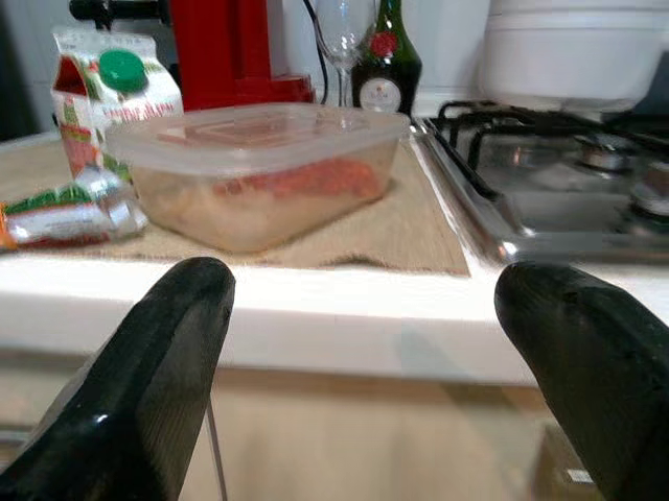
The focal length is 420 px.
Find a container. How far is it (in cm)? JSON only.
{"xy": [245, 177], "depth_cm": 20.3}
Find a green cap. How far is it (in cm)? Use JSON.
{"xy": [121, 68], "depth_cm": 28.1}
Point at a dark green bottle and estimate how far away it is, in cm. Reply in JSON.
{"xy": [387, 75], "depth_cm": 56.3}
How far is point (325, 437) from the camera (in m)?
0.244
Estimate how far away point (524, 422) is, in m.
0.234
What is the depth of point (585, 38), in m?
0.423
